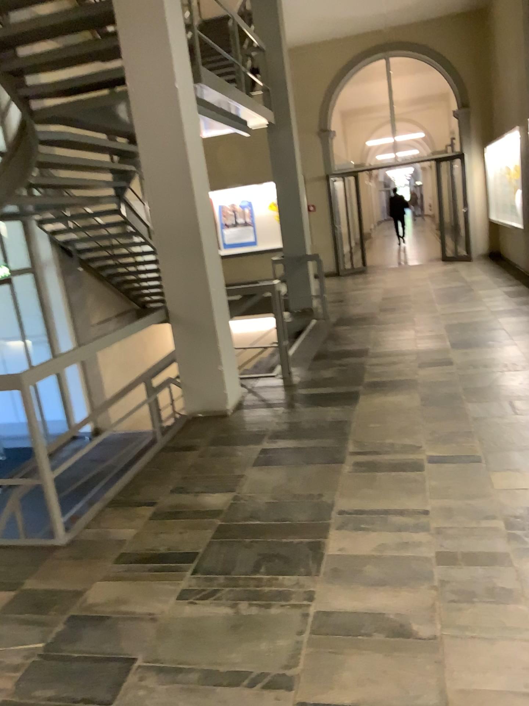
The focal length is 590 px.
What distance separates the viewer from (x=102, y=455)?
12.3 feet

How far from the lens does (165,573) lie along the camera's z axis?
8.46 feet

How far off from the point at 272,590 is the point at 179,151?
314cm

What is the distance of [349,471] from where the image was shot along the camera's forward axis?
3318 mm

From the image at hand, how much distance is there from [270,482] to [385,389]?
1.63m

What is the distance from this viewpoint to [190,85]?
4.41m

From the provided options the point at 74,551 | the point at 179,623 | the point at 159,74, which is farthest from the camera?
the point at 159,74

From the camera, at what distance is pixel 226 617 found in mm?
2232

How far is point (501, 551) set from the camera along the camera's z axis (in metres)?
2.41

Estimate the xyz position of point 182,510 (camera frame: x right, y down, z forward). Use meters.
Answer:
(-0.45, 0.86, 3.15)

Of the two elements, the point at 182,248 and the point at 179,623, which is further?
the point at 182,248

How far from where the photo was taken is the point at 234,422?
4.41 metres

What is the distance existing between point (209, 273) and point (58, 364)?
163 cm

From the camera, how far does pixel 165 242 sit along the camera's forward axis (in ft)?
14.2

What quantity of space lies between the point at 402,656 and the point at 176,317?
3.11 metres

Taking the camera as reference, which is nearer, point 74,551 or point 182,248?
point 74,551

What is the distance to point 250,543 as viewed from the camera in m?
2.72

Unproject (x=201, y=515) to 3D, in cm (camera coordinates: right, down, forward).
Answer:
(-34, 86, 307)

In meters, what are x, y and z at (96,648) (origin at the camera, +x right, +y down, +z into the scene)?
(-0.63, 1.10, 2.17)

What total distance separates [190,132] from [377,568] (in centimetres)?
332

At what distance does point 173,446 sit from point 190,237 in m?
1.53

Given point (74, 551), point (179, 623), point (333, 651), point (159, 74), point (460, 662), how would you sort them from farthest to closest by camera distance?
point (159, 74), point (74, 551), point (179, 623), point (333, 651), point (460, 662)
